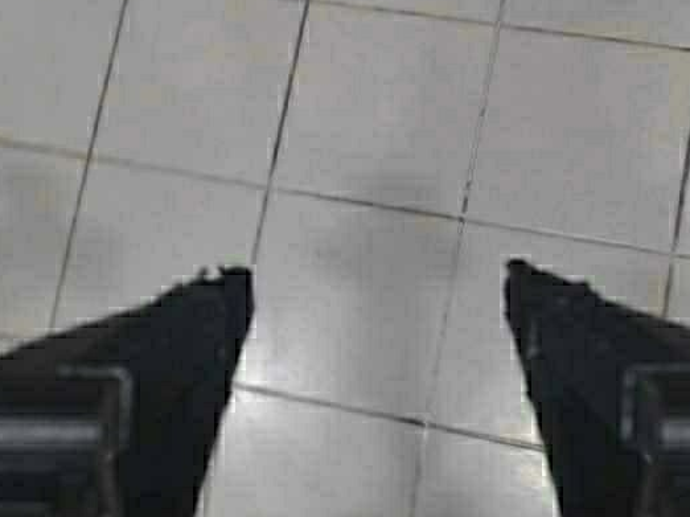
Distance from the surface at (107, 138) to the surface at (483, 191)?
55.7 cm

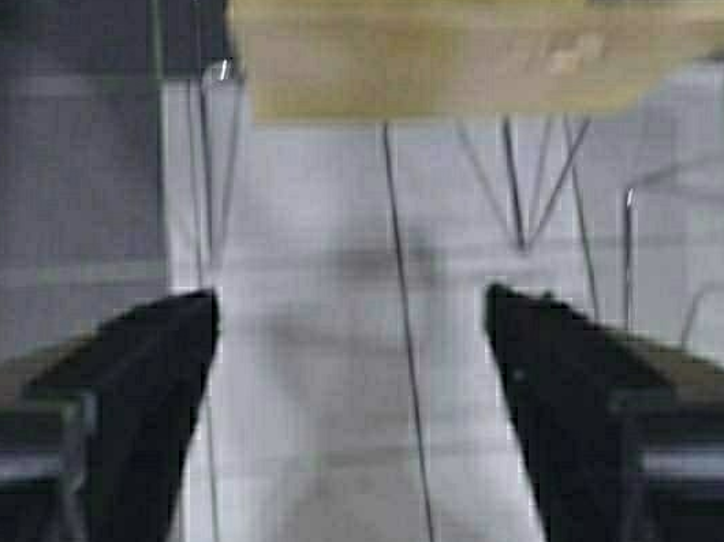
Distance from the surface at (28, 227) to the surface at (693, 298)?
91.2 cm

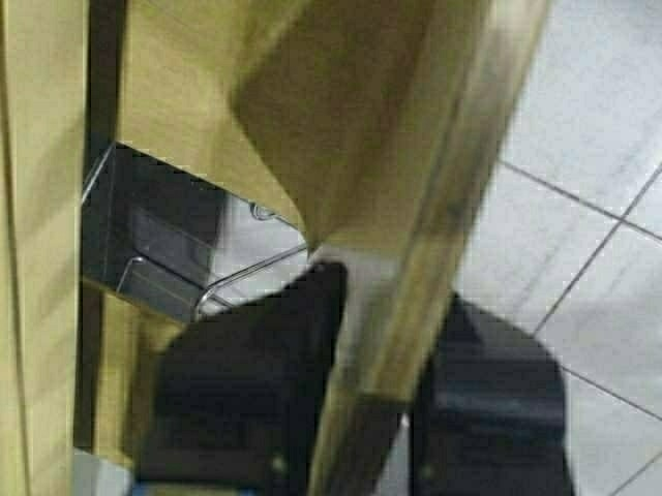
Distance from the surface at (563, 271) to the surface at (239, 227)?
53.5 cm

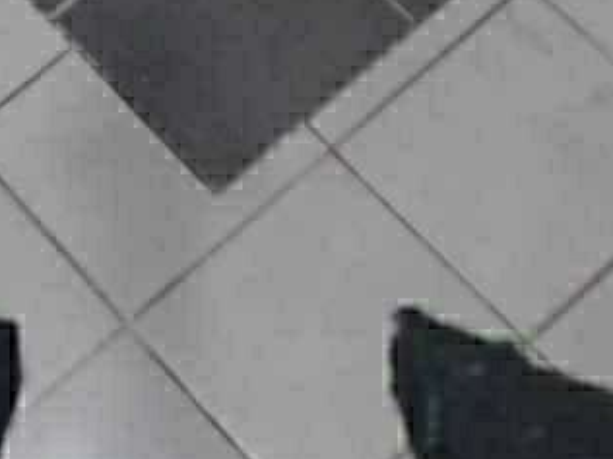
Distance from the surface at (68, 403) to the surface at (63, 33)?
39.6 cm

